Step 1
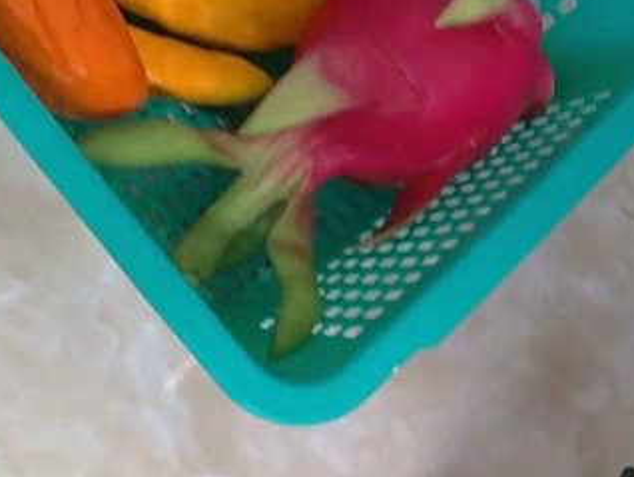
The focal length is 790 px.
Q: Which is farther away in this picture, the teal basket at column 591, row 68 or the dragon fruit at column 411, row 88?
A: I think the teal basket.
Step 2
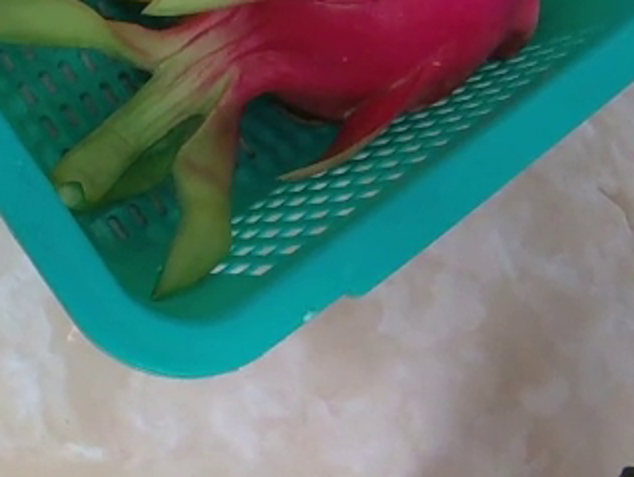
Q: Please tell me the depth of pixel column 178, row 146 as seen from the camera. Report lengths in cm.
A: Roughly 27.5 cm.
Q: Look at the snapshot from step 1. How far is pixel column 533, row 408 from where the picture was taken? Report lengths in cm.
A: 39.9 cm from the camera.
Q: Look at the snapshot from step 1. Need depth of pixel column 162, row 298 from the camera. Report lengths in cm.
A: 24.1 cm from the camera.
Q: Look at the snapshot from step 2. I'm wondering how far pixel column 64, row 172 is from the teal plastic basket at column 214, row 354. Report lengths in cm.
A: Straight line: 9.7 cm.
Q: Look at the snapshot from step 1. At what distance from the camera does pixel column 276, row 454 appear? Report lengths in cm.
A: Depth: 34.8 cm.
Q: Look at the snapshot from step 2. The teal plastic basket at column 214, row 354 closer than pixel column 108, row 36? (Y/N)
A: Y
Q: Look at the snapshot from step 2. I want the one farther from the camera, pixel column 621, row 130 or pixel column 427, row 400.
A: Pixel column 621, row 130, I'd say.
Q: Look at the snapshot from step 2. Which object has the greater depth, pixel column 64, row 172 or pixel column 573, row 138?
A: Pixel column 573, row 138 is farther.
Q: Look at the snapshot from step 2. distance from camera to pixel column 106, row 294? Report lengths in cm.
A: Depth: 17.7 cm.
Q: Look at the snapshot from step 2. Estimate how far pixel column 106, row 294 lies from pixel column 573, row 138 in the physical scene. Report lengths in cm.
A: roughly 28.1 cm
